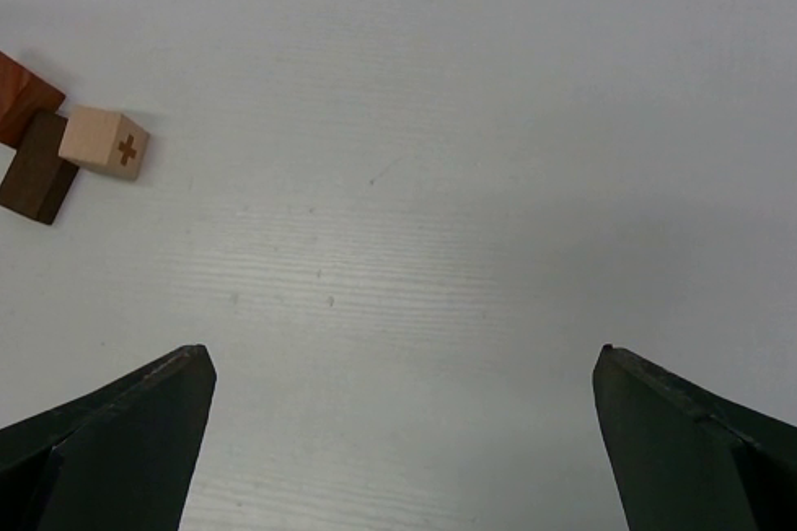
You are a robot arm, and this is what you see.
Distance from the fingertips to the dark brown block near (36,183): 291 millimeters.
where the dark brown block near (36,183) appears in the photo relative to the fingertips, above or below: Above.
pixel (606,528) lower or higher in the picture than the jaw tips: Lower.
